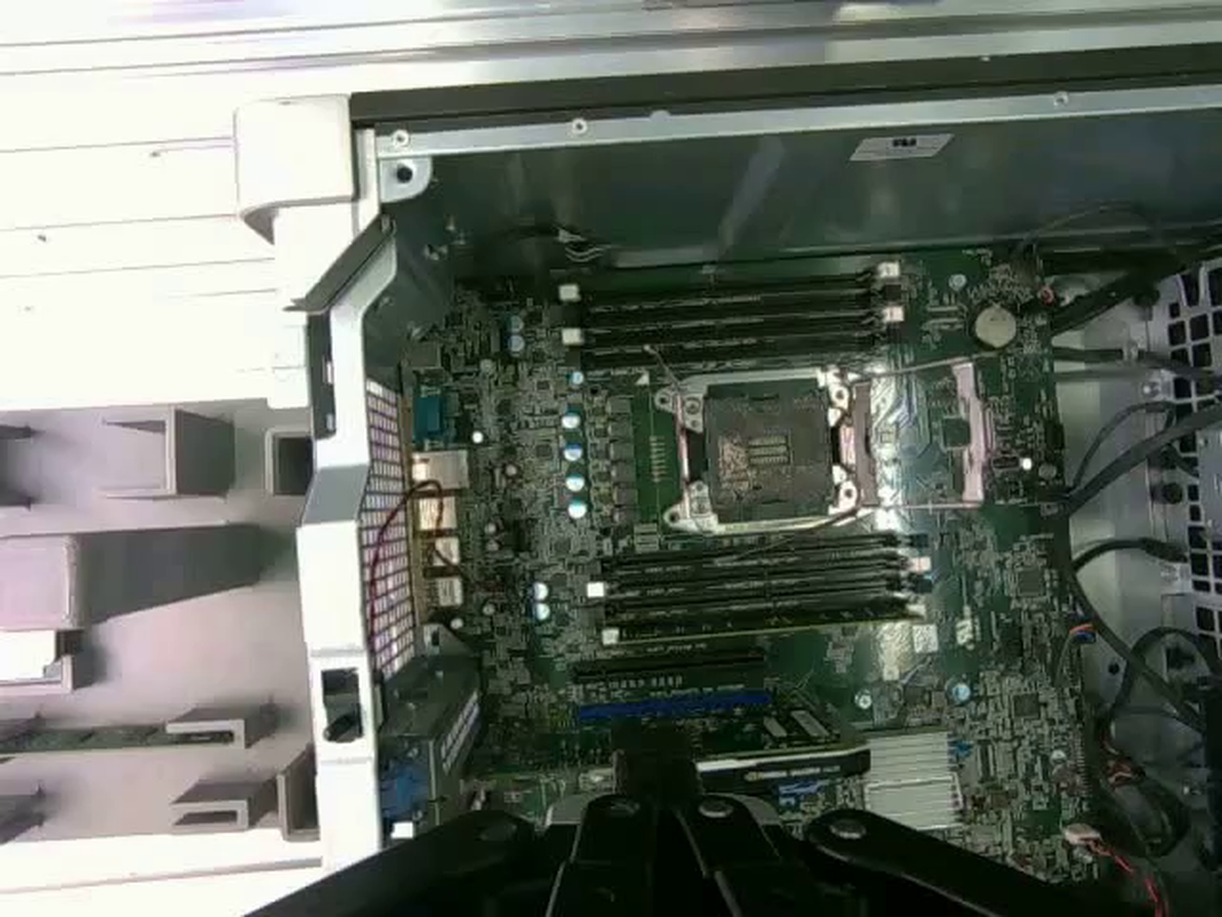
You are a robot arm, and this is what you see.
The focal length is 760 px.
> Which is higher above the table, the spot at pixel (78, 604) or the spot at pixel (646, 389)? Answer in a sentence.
It's the spot at pixel (78, 604).
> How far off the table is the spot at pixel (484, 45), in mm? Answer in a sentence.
It's 0 mm up.
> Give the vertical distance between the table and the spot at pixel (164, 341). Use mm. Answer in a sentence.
Its height is 0 mm.
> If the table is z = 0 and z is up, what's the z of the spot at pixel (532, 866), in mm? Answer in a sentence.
It's 259 mm up.
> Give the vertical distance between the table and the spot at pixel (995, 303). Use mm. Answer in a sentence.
Its height is 22 mm.
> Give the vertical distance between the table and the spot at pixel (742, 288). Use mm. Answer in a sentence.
Its height is 20 mm.
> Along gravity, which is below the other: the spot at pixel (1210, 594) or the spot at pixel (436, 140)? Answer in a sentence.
The spot at pixel (1210, 594) is lower.
